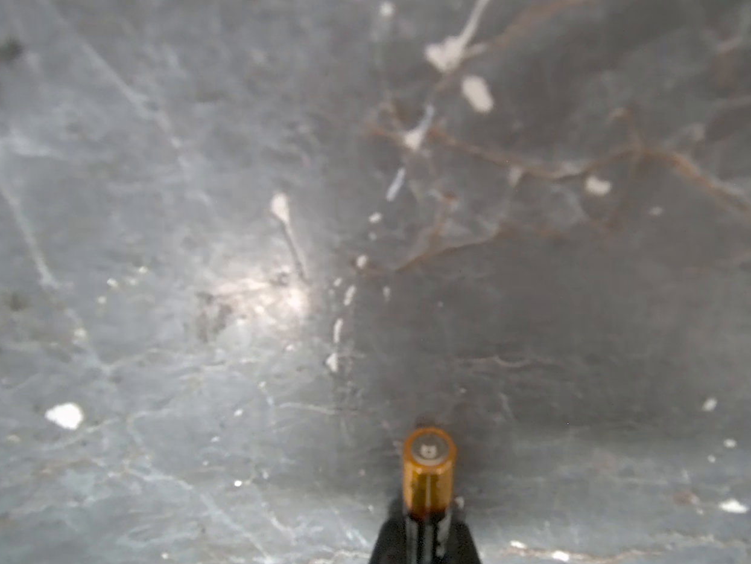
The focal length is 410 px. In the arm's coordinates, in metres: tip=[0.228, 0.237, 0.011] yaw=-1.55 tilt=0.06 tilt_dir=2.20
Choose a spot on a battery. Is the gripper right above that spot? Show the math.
Battery: pixel (427, 480)
Spot straight below the gripper: (425, 528)
Error right in the picture ≈ 0.000 m
Error up in the picture ≈ 0.022 m
Picture right, in the arm's axes = (cos(yaw), sin(yaw)) = (cos(-1.55), sin(-1.55)) = (0.021, -1.000)
Picture up, in the arm's axes = (-sin(yaw), cos(yaw)) = (1.000, 0.021)
Move = error right · picture right + error up · picture up = 0.000 · (0.021, -1.000) + 0.022 · (1.000, 0.021) = (0.022, 0.000) m
New position = tip + move = (0.228, 0.237) + (0.022, 0.000) = (0.250, 0.237) m
Length of the move = √(0.022² + 0.000²) = 0.022 m
Lined up (within 0.02 m)? 0.022 ≥ 0.02, so no
